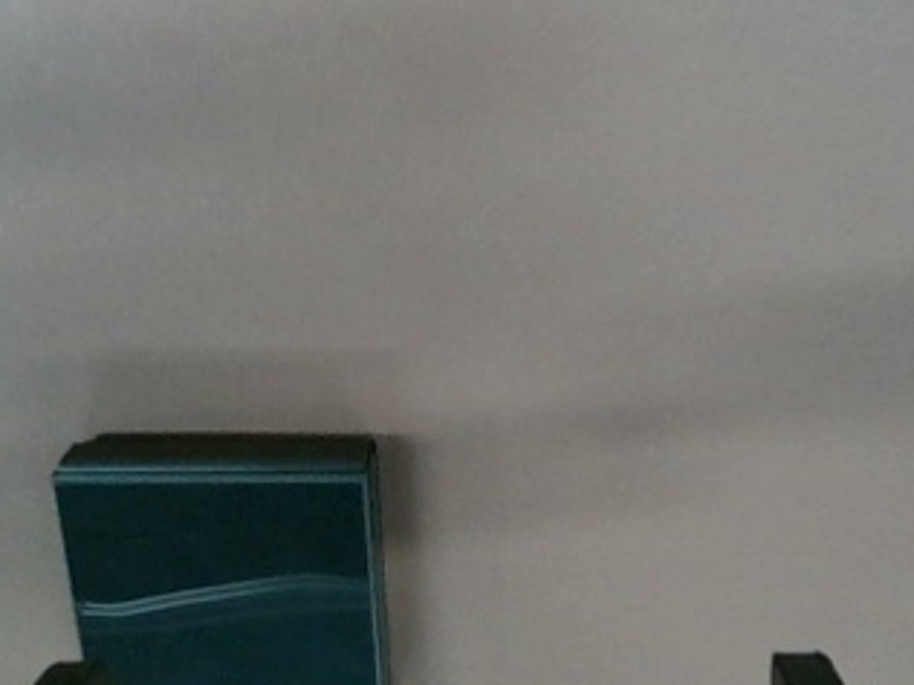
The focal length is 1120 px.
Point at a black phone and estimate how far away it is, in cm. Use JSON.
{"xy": [227, 602], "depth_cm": 25.1}
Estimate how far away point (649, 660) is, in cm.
27.3
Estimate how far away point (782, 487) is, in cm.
25.7
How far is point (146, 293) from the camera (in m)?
0.249
